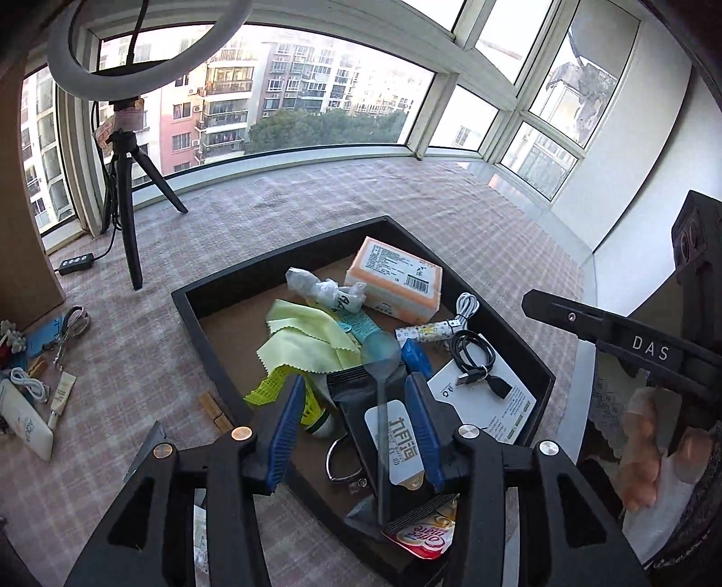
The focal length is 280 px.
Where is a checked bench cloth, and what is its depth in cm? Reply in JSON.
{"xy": [316, 203], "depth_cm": 46.8}
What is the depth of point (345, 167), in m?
0.60
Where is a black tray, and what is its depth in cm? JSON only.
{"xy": [199, 300], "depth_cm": 25.2}
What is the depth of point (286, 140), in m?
0.52
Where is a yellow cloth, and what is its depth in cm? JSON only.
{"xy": [307, 334], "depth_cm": 25.0}
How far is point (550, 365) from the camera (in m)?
0.38
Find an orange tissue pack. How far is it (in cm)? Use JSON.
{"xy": [395, 276], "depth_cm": 32.0}
